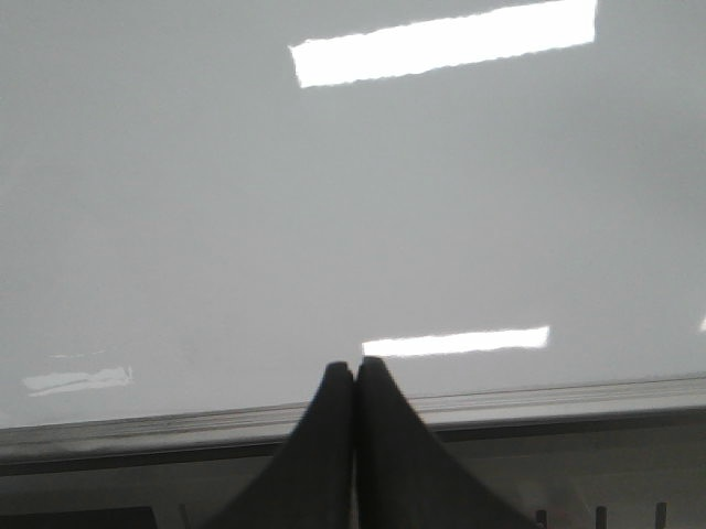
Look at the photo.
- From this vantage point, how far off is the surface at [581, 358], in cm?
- 30.9 centimetres.
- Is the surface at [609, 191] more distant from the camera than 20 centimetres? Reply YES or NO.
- YES.
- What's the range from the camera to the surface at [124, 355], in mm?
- 343 millimetres.
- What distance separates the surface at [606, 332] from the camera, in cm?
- 30.9 centimetres.
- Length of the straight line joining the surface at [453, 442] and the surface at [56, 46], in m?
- 0.384 metres.
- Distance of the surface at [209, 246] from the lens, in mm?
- 349 millimetres.
